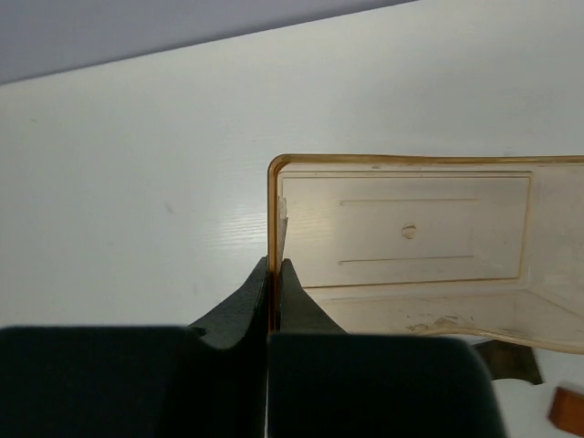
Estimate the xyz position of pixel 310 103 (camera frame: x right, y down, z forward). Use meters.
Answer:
(0.019, -0.113, 0.344)

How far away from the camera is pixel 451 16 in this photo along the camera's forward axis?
0.312 metres

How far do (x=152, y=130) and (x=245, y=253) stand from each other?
0.169 metres

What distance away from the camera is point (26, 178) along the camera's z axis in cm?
42.9

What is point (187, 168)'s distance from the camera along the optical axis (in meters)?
0.376

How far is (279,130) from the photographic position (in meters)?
0.351

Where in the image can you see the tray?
(401,228)

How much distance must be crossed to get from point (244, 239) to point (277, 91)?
150 millimetres

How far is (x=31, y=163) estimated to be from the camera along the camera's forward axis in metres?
0.427

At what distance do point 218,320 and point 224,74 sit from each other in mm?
337

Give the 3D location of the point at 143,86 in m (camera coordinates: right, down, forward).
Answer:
(-0.161, -0.148, 0.388)

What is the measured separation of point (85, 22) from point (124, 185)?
0.160m

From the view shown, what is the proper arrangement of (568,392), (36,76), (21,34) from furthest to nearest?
(36,76) → (21,34) → (568,392)

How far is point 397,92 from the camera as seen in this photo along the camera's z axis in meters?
0.324

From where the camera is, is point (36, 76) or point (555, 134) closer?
point (555, 134)

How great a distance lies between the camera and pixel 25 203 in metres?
0.430

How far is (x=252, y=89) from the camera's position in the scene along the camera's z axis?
358mm

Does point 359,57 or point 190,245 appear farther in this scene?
point 190,245
